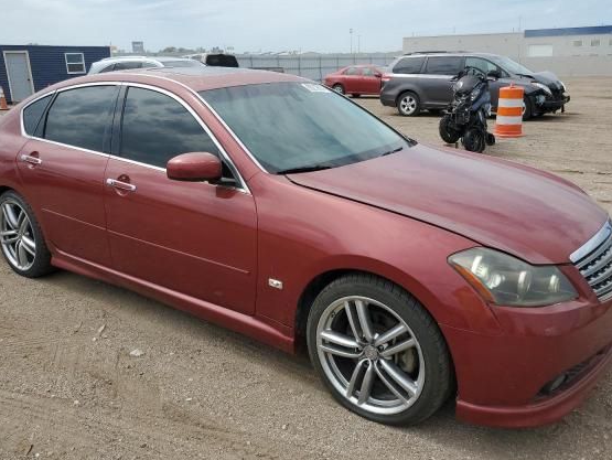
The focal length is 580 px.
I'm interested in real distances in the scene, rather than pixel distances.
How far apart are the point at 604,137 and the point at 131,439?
11848 mm

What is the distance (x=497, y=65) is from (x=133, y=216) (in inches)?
541

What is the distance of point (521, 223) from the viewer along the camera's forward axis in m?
2.66

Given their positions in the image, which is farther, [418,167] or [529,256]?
[418,167]

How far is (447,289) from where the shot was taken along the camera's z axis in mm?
2430

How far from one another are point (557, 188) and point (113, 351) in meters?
2.80

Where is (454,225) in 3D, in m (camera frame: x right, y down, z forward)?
(0.66, -0.02, 2.57)

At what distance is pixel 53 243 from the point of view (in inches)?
169

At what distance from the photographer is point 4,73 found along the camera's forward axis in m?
25.7

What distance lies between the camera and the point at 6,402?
120 inches

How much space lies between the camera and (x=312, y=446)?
270 cm

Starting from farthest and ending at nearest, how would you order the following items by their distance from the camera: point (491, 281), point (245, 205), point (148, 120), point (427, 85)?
point (427, 85), point (148, 120), point (245, 205), point (491, 281)

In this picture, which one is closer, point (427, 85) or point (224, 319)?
point (224, 319)

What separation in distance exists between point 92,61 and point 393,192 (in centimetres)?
2900

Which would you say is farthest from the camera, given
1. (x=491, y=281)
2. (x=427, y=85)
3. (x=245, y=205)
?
(x=427, y=85)

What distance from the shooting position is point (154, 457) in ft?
8.61

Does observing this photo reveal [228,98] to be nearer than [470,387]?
No

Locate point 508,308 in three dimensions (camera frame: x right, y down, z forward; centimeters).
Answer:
(82, 32, 237)

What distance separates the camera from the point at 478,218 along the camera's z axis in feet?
8.64

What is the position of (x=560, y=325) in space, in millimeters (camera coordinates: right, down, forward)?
(1030, 388, 2371)

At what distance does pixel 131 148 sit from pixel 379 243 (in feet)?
6.08

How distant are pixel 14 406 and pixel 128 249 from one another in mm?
1096

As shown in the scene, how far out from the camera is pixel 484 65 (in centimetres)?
1524
